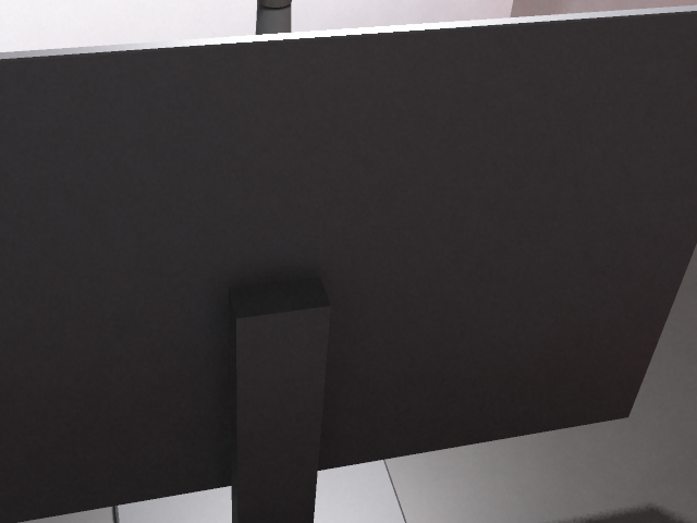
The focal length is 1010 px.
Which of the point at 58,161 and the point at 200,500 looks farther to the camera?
the point at 200,500

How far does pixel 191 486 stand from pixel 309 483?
0.277 ft

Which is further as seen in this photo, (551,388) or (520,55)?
(551,388)

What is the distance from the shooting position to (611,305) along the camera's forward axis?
692mm

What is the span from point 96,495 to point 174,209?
0.248 m

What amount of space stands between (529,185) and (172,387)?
25.3cm

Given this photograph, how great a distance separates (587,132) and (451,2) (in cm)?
126.1

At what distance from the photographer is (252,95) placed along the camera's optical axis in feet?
1.661

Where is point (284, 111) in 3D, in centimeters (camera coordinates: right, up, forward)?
(-3.3, 7.7, 51.8)

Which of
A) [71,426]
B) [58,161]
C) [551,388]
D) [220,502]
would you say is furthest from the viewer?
[220,502]

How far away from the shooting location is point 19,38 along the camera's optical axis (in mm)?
1457

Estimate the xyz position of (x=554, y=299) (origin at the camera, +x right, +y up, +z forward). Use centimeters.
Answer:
(13.7, -2.5, 67.2)

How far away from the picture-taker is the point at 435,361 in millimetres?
683

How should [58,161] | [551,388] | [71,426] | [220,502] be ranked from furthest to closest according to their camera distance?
1. [220,502]
2. [551,388]
3. [71,426]
4. [58,161]

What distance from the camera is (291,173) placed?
546 mm

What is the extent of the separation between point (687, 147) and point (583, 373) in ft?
0.653

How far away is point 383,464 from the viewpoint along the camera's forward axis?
835 mm

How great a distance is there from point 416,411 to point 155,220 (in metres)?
0.263

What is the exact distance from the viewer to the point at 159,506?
0.790m

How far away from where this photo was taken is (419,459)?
2.801ft

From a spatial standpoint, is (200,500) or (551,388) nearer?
(551,388)

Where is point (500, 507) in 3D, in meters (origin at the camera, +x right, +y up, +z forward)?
(0.124, -0.200, 0.823)

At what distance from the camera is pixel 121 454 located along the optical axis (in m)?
0.665
